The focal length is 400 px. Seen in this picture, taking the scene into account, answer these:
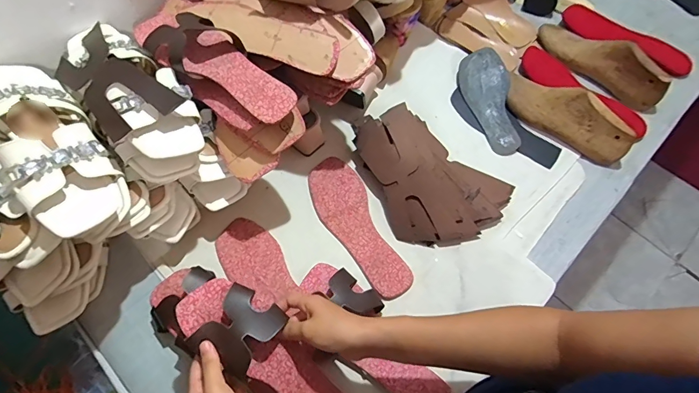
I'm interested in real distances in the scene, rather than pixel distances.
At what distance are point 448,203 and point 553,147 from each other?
0.24 metres

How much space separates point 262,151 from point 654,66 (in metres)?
0.68

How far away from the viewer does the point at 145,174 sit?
48.7 centimetres

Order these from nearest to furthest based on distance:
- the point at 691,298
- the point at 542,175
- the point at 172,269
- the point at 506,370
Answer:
the point at 506,370
the point at 172,269
the point at 542,175
the point at 691,298

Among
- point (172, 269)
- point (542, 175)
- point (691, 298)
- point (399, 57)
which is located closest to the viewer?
point (172, 269)

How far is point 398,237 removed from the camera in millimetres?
604

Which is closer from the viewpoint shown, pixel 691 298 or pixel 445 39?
pixel 445 39

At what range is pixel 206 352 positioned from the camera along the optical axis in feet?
1.33

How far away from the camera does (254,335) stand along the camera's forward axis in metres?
0.42

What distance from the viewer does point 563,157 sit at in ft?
2.21

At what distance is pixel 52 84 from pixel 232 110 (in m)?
0.23

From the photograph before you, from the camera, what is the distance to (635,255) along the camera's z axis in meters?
1.43

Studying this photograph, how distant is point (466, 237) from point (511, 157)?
0.579 ft

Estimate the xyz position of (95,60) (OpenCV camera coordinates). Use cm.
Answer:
(-31.9, -17.1, 49.1)

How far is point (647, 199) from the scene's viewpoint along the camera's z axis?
1.53m

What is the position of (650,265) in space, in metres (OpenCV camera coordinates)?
(1.054, 0.242, 1.413)

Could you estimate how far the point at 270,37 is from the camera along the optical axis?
1.762ft

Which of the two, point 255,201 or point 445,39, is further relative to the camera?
point 445,39

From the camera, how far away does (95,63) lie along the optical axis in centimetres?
49.0

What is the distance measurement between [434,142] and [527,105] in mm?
185

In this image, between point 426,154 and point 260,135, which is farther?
point 426,154

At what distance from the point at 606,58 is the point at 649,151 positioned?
182 mm

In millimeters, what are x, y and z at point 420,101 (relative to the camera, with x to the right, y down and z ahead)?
(127, -170, 710)
